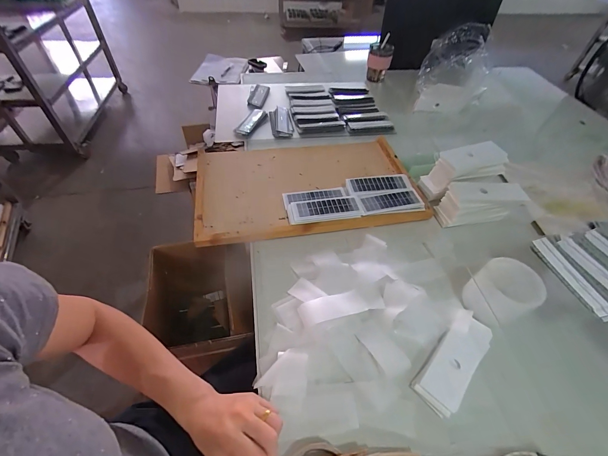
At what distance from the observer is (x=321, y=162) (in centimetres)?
73.9

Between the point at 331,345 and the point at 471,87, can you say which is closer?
the point at 331,345

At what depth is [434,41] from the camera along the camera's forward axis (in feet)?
4.110

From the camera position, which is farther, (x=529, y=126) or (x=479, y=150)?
(x=529, y=126)

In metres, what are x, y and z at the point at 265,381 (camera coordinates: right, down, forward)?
(-0.054, 0.214, 0.409)

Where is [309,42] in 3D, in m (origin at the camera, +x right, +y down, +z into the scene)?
(0.033, -1.068, 1.690)

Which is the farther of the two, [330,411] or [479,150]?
[479,150]

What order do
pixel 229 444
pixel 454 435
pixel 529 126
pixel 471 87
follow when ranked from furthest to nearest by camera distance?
pixel 529 126 → pixel 471 87 → pixel 454 435 → pixel 229 444

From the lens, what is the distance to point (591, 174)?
2.695ft

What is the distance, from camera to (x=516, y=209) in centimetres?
66.8

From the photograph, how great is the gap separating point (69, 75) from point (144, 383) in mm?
2698

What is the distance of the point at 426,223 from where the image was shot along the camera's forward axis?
650 mm

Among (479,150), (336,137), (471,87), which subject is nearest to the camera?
(479,150)

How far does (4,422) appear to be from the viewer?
19.2cm

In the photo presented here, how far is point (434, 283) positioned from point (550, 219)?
35.7 cm

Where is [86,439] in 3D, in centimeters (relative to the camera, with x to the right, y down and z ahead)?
(-17.6, 17.0, 23.6)

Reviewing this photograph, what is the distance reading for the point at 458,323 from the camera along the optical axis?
0.484 m

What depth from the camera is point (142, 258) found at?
138.5cm

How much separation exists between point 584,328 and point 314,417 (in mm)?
488

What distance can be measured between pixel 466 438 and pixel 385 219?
15.22 inches

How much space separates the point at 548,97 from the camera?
1.221 m

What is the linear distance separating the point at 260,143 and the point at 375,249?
442 mm

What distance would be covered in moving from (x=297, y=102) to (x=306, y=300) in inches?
27.75
